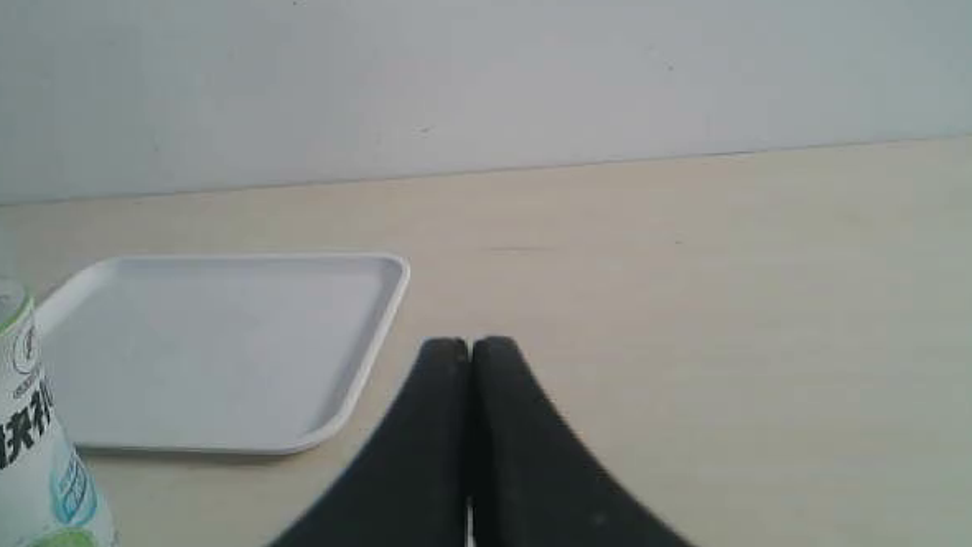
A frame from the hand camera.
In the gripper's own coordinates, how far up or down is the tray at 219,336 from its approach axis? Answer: You'd move 8 inches down.
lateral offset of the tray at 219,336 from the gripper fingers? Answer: 6 inches left, roughly.
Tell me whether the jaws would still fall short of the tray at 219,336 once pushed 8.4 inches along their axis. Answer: Yes
